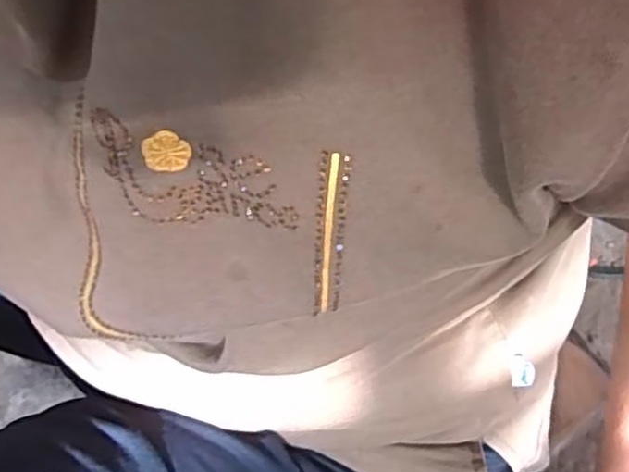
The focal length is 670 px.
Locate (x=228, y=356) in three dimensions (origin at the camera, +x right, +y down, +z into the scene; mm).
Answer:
(-26, 38, 215)

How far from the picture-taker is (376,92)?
5.70 inches

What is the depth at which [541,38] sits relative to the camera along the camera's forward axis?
10.4 centimetres

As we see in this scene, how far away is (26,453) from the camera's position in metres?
0.265

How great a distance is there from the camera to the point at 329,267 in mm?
176

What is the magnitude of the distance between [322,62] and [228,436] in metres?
0.193

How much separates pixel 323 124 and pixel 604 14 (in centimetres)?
6.9

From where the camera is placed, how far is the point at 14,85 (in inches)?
8.54

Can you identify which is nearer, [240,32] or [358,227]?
[240,32]

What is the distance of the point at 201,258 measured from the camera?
7.16 inches

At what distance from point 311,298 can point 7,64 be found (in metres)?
0.115

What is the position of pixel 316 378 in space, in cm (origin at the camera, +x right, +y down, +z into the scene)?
(0.2, 5.7, 26.6)

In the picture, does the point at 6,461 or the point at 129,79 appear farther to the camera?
the point at 6,461

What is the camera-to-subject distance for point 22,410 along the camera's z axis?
0.601 m

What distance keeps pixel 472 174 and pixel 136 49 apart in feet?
0.254

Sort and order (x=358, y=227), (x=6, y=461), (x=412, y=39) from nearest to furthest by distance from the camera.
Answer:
1. (x=412, y=39)
2. (x=358, y=227)
3. (x=6, y=461)

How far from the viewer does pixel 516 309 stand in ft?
0.917

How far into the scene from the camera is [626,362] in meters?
0.341

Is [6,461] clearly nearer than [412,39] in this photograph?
No

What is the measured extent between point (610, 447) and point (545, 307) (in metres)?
0.129

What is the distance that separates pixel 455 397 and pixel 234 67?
0.612 ft

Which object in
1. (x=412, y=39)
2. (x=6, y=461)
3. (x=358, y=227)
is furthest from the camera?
(x=6, y=461)

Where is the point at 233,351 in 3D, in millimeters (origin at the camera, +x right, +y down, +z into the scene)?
(-24, 37, 214)
